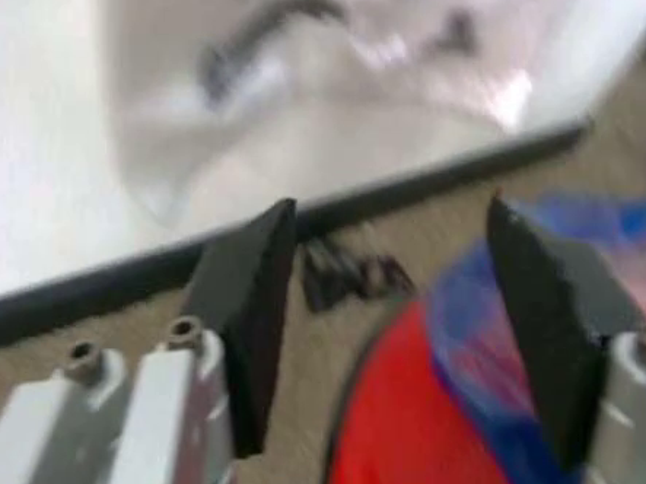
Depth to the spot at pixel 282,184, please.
422 mm
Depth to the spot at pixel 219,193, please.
393 mm
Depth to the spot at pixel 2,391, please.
390 mm
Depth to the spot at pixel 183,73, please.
234 mm
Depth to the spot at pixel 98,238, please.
367 mm
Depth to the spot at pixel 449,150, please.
521 mm
